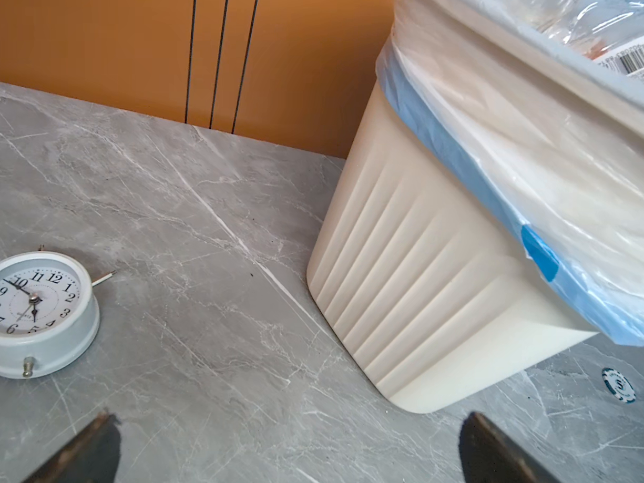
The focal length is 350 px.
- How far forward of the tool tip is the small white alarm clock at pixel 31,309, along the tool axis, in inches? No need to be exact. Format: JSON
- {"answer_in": 6}
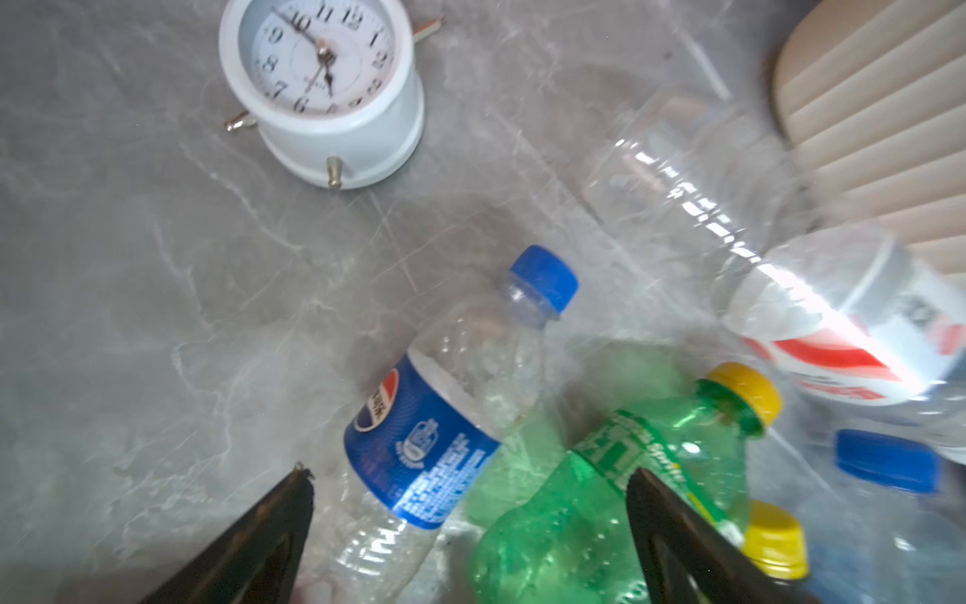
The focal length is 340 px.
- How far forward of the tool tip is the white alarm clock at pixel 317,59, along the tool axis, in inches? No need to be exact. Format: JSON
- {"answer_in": 5}
